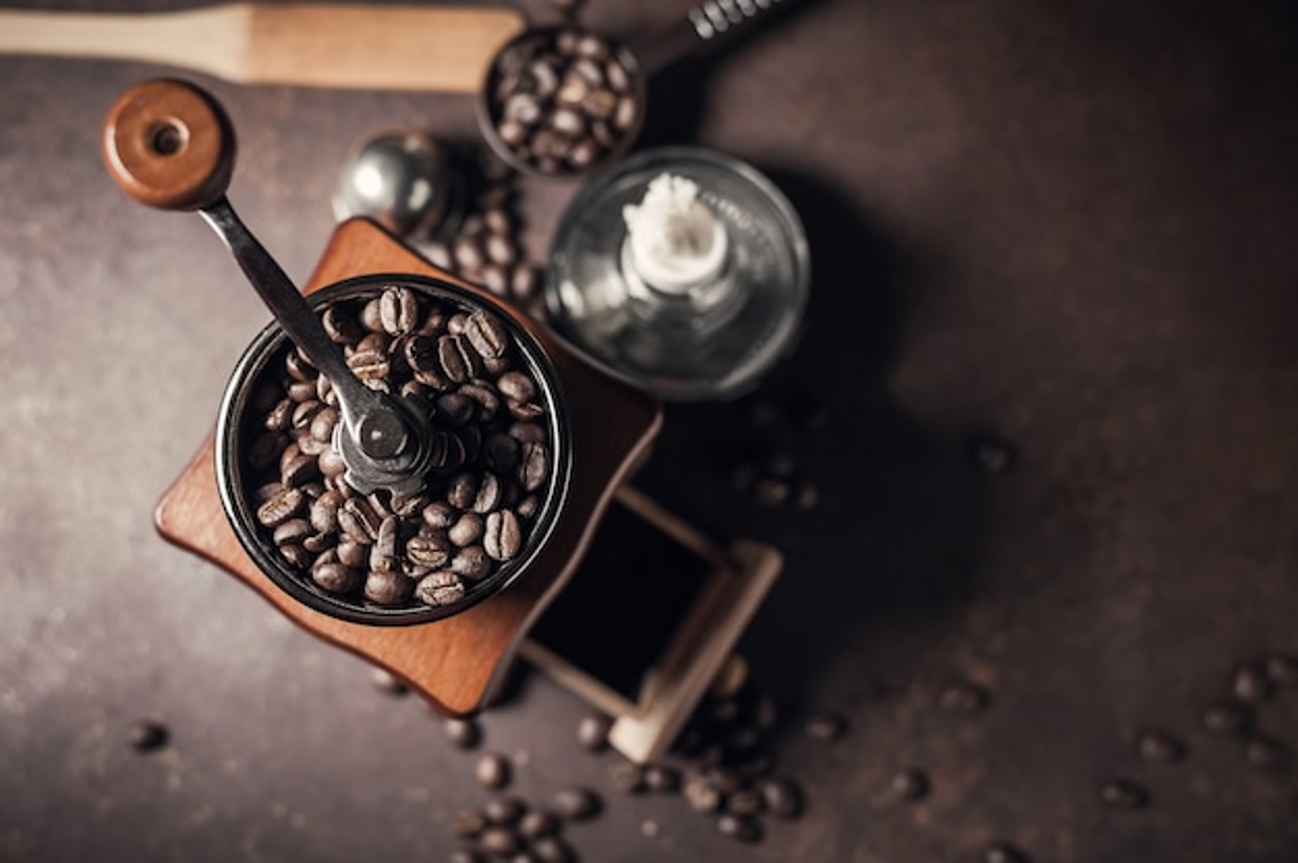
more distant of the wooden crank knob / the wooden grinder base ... wooden grinder base
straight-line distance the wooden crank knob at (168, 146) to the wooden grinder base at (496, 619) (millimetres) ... 156
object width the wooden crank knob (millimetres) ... 29
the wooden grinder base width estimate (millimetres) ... 119
